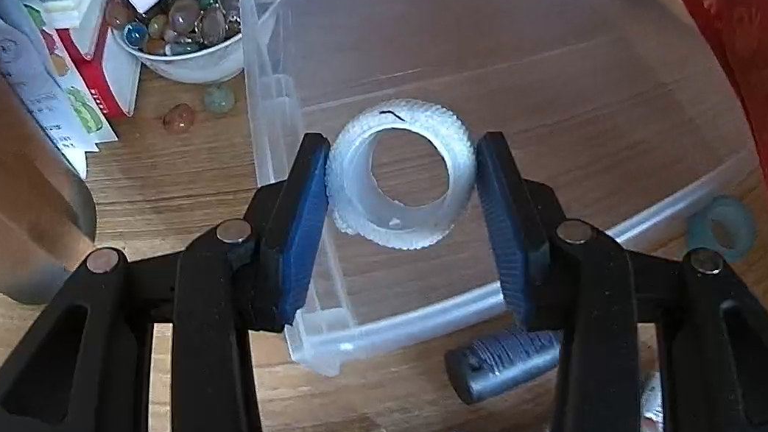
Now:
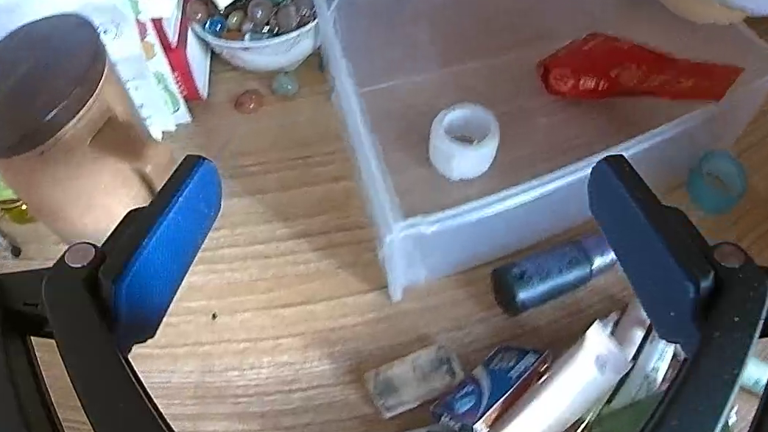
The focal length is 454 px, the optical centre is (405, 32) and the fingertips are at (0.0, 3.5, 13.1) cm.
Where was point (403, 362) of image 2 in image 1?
out of view
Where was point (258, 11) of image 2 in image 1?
[180, 18]
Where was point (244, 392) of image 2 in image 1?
out of view
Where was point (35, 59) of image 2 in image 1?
out of view
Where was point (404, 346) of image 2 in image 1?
[342, 427]
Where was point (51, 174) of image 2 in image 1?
out of view
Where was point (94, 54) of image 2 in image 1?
out of view
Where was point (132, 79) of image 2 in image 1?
[41, 99]
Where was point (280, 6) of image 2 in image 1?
[207, 10]
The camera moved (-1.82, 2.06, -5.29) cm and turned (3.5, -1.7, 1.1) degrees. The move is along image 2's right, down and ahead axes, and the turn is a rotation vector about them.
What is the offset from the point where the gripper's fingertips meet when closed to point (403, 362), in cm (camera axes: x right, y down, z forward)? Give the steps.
Same point in image 1: out of view, so can't triangulate
Estimated depth ≈ 15.7 cm
Right of the camera ≈ -0.1 cm
Down from the camera ≈ 14.2 cm
From the fingertips = (right, down, depth) - fingertips = (-0.1, 14.2, 15.7) - (0.0, 3.5, 13.1) = (-0.1, 10.7, 2.6) cm
Is that point where the fingertips would close? no
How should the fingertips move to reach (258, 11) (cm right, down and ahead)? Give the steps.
Same point in image 1: (180, 18)
Lens distortion: too large to triangulate
Estimated depth ≈ 26.7 cm
Right of the camera ≈ -9.0 cm
Down from the camera ≈ -1.3 cm
From the fingertips = (right, down, depth) - fingertips = (-9.0, -1.3, 26.7) - (0.0, 3.5, 13.1) = (-9.0, -4.8, 13.6) cm
Is that point where the fingertips would close? no
